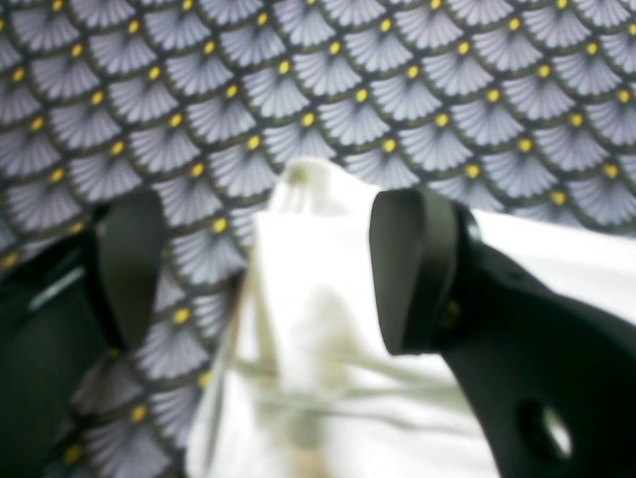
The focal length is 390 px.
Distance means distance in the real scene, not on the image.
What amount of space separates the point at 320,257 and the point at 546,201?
0.348ft

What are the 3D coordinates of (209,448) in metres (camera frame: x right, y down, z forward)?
(-0.042, 0.081, 0.146)

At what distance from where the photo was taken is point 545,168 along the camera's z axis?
0.628 feet

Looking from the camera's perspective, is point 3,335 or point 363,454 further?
point 363,454

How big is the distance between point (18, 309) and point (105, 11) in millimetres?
182

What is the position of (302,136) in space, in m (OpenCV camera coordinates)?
(-0.008, -0.047, 0.179)

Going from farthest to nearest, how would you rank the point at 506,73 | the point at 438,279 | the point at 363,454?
the point at 506,73 → the point at 363,454 → the point at 438,279

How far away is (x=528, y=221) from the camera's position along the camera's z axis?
185 millimetres

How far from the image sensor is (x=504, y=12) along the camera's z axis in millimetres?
206

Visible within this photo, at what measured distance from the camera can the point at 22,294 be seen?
0.061m

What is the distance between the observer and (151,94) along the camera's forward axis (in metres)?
0.173

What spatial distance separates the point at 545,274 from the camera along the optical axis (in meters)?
0.181

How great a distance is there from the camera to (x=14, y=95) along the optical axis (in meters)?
0.164

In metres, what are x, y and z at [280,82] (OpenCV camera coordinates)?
(-0.018, -0.074, 0.183)

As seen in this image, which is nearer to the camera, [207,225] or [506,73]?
[207,225]

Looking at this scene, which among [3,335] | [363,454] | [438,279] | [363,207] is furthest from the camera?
[363,207]

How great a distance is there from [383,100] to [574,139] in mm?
91

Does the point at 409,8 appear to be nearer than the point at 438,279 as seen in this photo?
No

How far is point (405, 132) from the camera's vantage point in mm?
186

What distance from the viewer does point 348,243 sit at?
172mm

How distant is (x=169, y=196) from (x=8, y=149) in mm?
77

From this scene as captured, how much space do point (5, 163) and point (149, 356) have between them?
10.8 cm

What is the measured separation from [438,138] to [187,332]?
0.464ft
